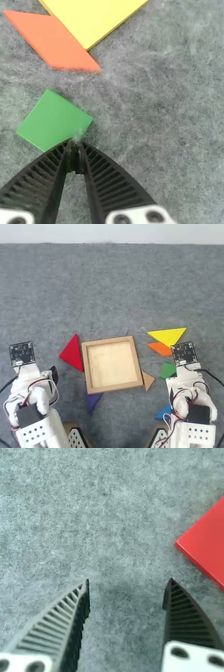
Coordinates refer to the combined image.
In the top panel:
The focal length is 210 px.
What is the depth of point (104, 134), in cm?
14.5
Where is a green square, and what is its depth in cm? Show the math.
Position in the image: (55, 120)
Edge pixels: (38, 148), (70, 103)
Apparent size = √((70 − 38)² + (148 − 103)²) = 55 px
True size ≈ 3.5 cm
Distance from the camera = focal length × true size ÷ apparent size = 210 × 3.5 ÷ 55 = 13.4 cm
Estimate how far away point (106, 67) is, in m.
0.152
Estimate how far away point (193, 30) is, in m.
0.170
